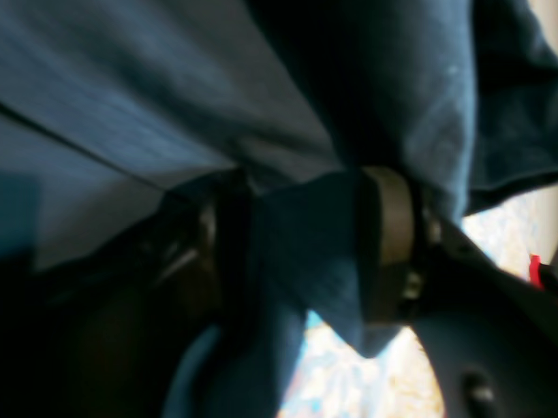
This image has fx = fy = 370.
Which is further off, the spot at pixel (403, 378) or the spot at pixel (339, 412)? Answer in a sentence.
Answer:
Comparing the spot at pixel (403, 378) with the spot at pixel (339, 412), the object at greater depth is the spot at pixel (403, 378).
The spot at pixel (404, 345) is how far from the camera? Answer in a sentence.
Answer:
The depth of the spot at pixel (404, 345) is 20.2 cm.
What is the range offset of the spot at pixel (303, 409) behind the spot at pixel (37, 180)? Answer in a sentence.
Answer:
The distance from the camera to the spot at pixel (303, 409) minus the distance to the spot at pixel (37, 180) comes out to 5.6 cm.
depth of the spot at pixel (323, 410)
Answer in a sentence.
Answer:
The camera is separated from the spot at pixel (323, 410) by 15.5 cm.
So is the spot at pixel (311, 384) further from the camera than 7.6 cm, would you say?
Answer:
yes
